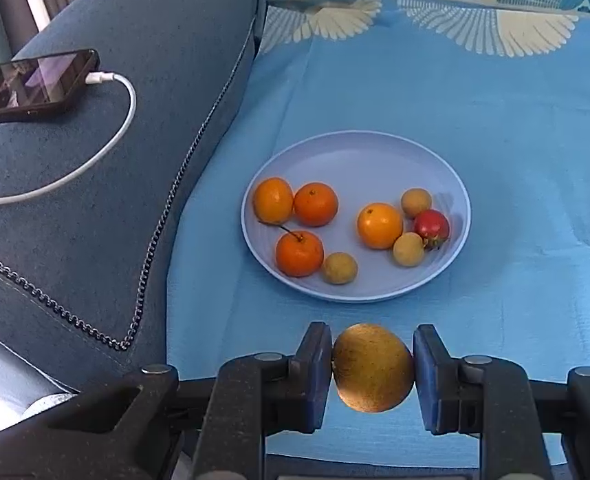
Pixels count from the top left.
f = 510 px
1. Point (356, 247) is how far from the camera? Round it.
~0.43 m
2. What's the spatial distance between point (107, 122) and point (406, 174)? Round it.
~0.27 m
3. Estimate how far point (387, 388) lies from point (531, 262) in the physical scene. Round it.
~0.33 m
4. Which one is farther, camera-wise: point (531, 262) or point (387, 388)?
Point (531, 262)
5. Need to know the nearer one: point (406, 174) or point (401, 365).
Point (401, 365)
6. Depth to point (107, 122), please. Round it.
~0.36 m
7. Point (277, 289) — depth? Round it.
~0.42 m
